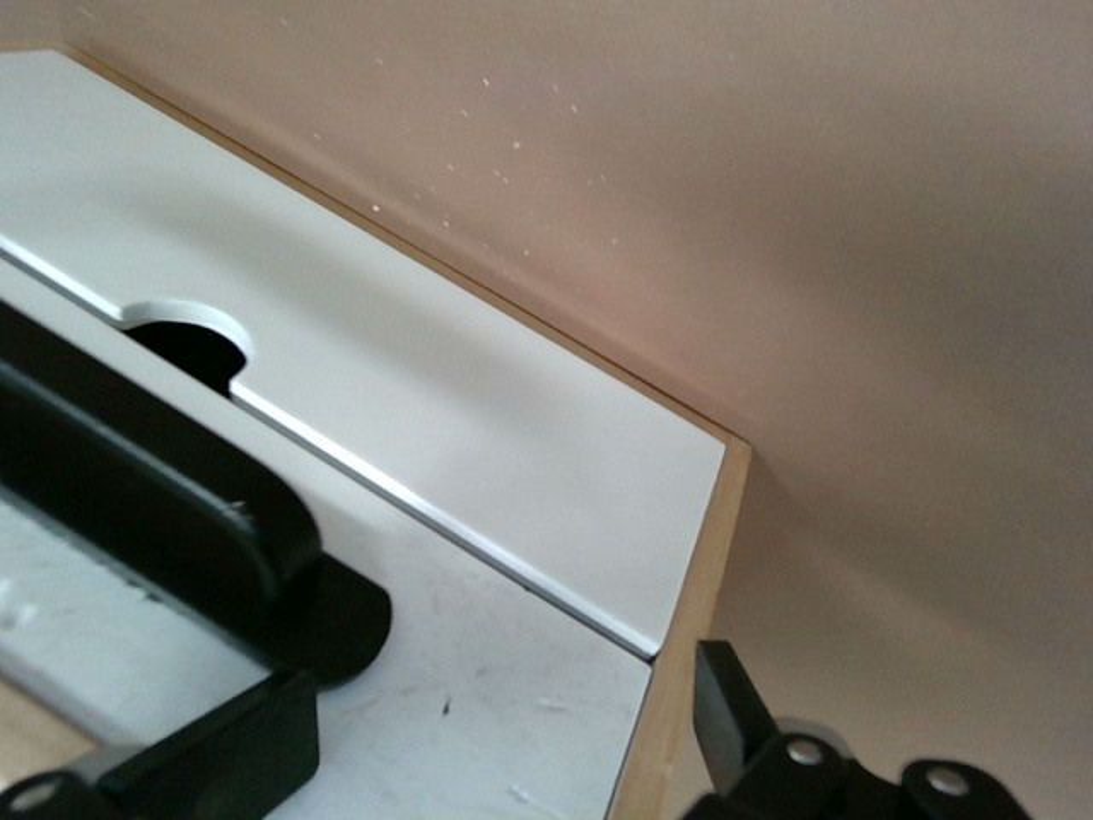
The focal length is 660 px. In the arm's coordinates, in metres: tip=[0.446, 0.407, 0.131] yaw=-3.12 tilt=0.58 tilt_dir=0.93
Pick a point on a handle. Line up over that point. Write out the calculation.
Handle: at (163, 515)
Where the gripper would land: (507, 653)
Gap right in the image ≈ -0.064 m
Gap up in the image ≈ 0.048 m
Image right, in the arm's axes = (cos(yaw), sin(yaw)) = (cos(-3.12), sin(-3.12)) = (-1.000, -0.022)
Image up, in the arm's axes = (-sin(yaw), cos(yaw)) = (0.022, -1.000)
Move = gap right × image right + gap up × image up = -0.064 × (-1.000, -0.022) + 0.048 × (0.022, -1.000) = (0.065, -0.047) m
Target = tip + move = (0.446, 0.407) + (0.065, -0.047) = (0.511, 0.360) m
Distance to move = √(0.065² + (-0.047)²) = 0.080 m
Already lined up (within 0.02 m)? 0.080 ≥ 0.02, so no
